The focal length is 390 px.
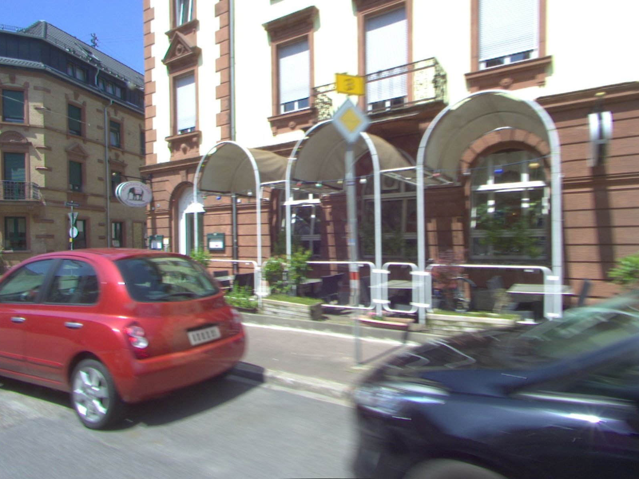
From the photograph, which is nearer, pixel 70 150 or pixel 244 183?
pixel 244 183

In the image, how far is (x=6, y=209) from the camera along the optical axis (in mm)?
22144

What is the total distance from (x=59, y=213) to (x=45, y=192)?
4.44 feet

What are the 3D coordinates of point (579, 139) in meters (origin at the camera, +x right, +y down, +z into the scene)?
(4.88, -1.79, 7.28)

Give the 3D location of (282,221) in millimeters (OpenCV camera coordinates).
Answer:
(-1096, -501, 11549)

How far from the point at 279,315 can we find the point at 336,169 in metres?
3.59

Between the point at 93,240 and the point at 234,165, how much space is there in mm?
20555

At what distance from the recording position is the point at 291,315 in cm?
706

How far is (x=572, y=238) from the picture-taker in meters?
7.31

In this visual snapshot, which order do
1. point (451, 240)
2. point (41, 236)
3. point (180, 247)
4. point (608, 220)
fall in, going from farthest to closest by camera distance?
point (41, 236) > point (180, 247) > point (451, 240) > point (608, 220)

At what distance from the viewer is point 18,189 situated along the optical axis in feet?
74.0

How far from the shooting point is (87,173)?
2545 cm

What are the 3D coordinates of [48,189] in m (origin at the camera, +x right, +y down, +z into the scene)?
(-15.58, -2.80, 22.97)

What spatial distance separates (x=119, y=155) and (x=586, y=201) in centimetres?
2876

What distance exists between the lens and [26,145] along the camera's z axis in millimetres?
22503

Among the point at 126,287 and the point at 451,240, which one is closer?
the point at 126,287

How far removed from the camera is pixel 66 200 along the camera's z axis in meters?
24.0

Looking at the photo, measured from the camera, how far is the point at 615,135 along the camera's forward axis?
275 inches

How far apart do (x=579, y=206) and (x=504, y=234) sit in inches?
55.0

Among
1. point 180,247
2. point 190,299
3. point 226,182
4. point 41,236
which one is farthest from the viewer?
point 41,236

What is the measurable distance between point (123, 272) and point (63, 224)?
2432 centimetres

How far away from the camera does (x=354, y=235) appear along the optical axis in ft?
32.3

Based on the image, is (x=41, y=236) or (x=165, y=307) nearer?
(x=165, y=307)
